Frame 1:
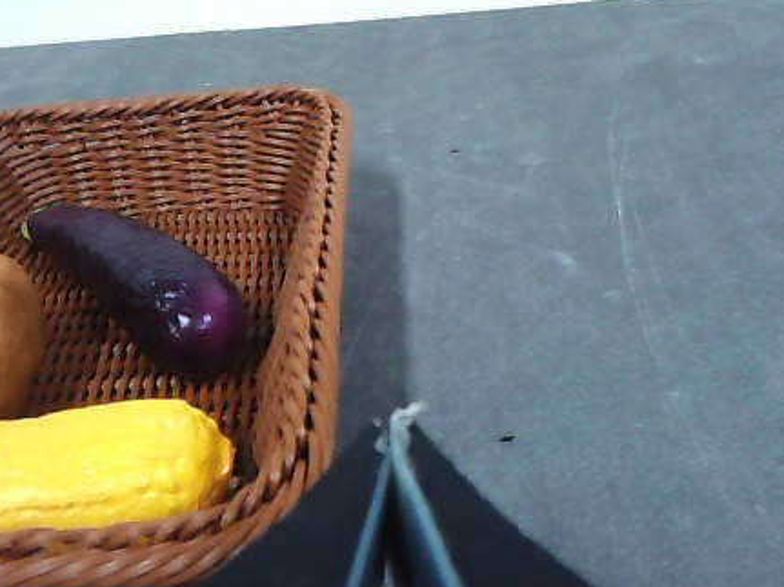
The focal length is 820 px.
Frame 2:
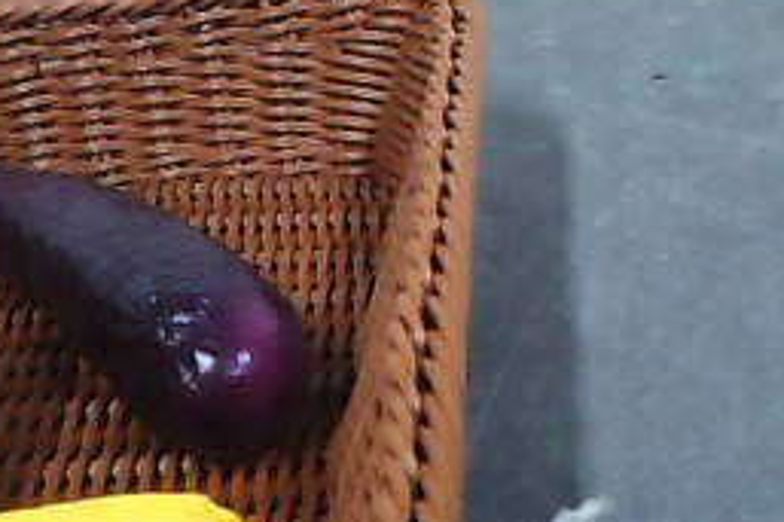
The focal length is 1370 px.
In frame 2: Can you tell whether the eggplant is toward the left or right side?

Left.

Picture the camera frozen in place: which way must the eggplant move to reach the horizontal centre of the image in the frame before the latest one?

Right.

